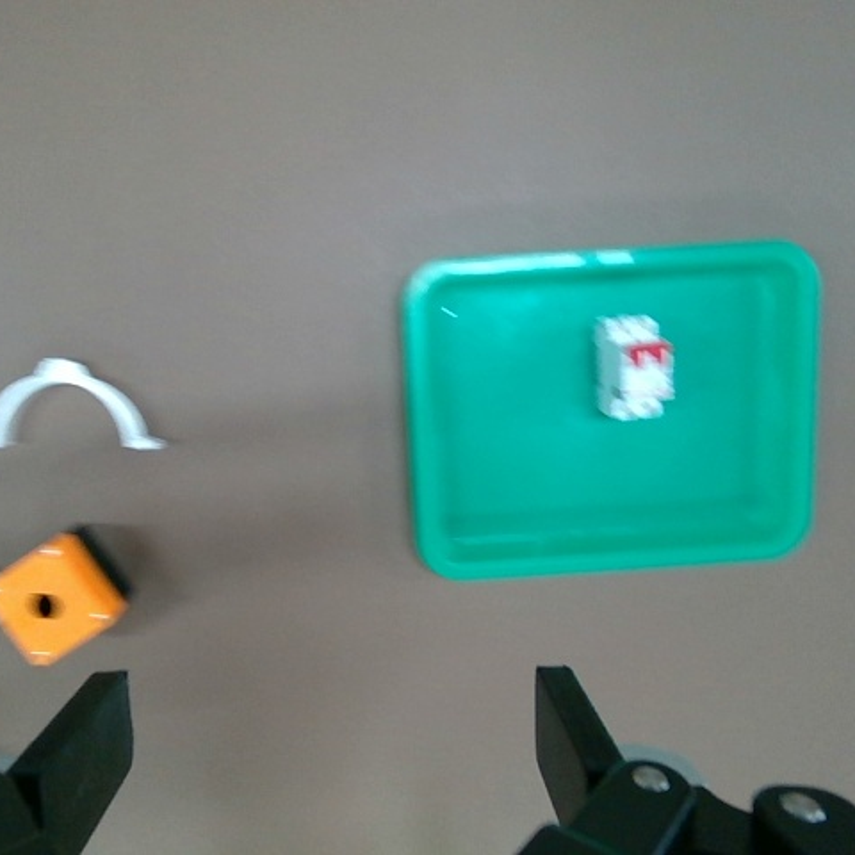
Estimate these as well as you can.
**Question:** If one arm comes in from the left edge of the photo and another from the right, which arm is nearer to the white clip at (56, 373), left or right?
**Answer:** Left

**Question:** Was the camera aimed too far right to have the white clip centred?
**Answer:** Yes

